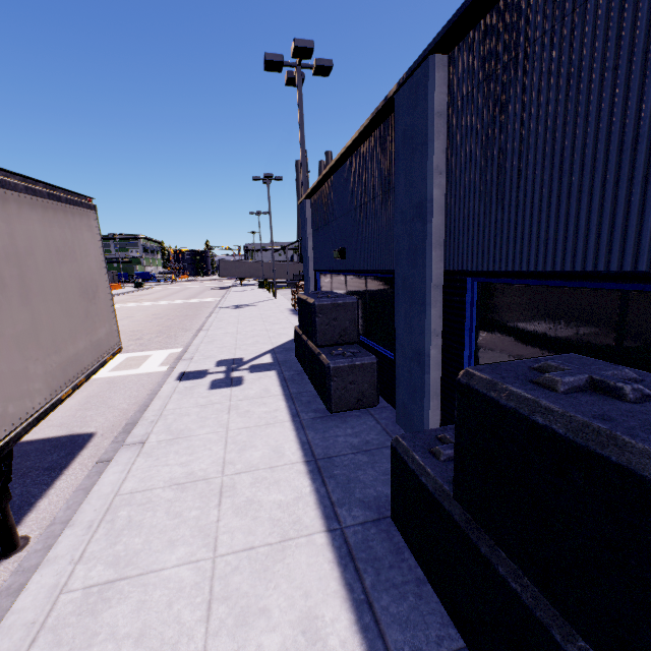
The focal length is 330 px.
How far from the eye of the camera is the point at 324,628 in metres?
2.43

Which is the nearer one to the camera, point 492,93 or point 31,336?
point 492,93

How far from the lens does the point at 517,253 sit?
3.02 meters

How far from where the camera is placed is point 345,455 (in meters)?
4.61

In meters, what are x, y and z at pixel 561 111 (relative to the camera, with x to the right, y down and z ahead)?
(1.81, -1.64, 2.50)

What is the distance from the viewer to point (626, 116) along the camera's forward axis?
210 centimetres

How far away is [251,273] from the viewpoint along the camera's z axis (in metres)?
51.2

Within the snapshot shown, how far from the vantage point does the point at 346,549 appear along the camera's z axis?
309 centimetres

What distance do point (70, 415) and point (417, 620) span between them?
763 cm

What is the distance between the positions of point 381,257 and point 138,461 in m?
5.06

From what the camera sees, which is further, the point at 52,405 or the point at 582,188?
the point at 52,405

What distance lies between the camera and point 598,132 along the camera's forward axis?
89.0 inches

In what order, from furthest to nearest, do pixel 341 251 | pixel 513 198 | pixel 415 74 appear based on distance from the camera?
pixel 341 251 → pixel 415 74 → pixel 513 198

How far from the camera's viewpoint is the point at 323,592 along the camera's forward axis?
2.69 m

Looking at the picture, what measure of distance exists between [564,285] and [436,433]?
1.73 meters

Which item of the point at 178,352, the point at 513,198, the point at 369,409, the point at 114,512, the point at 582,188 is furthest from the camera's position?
the point at 178,352

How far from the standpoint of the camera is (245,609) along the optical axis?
258 cm

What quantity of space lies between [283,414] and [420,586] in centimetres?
366

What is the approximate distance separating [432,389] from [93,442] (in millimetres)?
5878

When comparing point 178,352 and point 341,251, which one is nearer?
point 341,251

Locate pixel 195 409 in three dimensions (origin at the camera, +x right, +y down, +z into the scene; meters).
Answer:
(-2.53, 1.64, 6.36)

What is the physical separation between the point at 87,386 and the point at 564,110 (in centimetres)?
1086

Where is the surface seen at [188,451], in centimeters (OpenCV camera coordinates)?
(-206, 189, 489)
